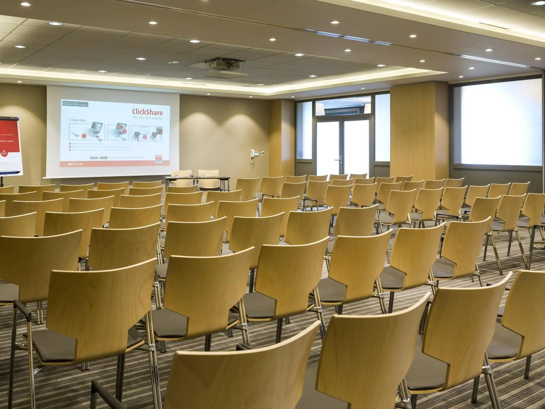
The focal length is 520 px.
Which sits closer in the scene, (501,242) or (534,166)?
(501,242)

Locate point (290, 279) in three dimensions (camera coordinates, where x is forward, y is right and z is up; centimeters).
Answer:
(303, 10, -44)

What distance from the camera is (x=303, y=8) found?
614 centimetres

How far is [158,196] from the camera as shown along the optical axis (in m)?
6.31

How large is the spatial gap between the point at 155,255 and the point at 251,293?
783mm

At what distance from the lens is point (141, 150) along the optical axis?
14.2m

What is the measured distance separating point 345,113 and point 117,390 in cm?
1402

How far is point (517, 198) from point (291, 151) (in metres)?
11.5

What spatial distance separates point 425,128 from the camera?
42.0ft

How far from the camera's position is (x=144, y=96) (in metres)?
14.1

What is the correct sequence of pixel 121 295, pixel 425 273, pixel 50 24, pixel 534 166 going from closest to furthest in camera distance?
pixel 121 295 < pixel 425 273 < pixel 50 24 < pixel 534 166

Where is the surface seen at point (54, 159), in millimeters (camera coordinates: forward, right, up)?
(12861, -5449, 1127)

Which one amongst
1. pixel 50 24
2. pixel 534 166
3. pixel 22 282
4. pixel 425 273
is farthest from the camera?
pixel 534 166

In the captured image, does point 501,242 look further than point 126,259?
Yes

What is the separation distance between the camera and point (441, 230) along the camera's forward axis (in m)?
3.71

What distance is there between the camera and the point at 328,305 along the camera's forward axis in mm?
3765

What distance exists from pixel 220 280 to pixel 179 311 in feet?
0.85

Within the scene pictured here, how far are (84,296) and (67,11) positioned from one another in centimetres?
505

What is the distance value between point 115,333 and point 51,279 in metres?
0.38

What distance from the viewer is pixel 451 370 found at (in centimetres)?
216

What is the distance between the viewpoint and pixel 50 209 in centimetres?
527

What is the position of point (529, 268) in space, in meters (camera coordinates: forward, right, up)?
(6.03, 2.98, -0.74)
